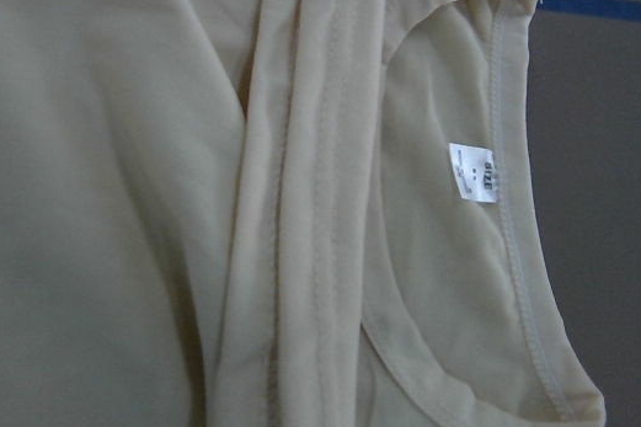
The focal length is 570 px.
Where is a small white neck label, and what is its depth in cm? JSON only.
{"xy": [471, 163], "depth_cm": 21.0}
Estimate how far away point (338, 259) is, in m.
0.176
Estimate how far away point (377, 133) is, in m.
0.203
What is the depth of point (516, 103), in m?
0.222
